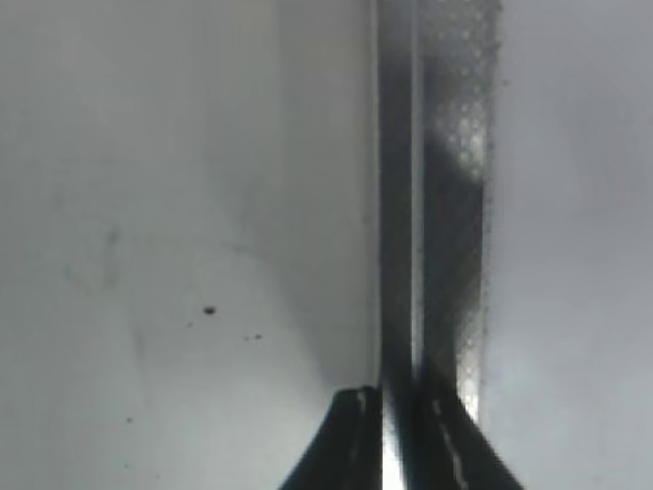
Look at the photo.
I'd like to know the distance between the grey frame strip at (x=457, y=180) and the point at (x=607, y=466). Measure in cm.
5.8 cm or so.

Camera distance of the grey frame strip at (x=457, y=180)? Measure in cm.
The depth is 11.1 cm.

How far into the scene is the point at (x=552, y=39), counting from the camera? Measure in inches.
The depth is 4.1 in.

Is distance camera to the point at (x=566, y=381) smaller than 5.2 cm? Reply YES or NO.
NO.

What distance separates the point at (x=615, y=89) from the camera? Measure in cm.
10.7 cm from the camera.

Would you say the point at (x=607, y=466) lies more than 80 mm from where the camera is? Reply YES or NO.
YES.

